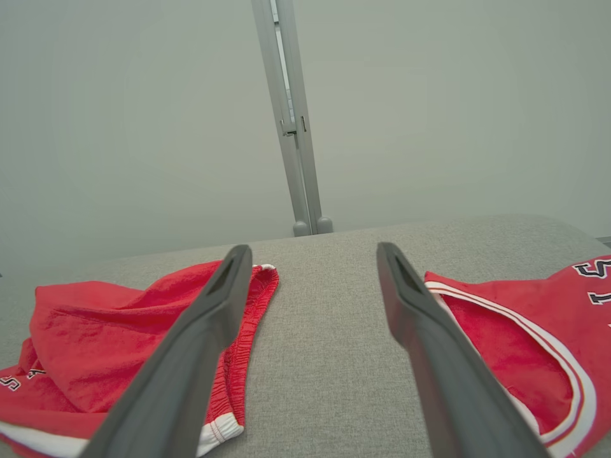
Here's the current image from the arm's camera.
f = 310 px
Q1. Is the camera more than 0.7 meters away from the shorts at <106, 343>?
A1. no

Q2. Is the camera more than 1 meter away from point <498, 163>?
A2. no

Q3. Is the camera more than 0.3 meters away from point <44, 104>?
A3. yes

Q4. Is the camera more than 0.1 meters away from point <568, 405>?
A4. yes

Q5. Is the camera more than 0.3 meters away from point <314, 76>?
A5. yes

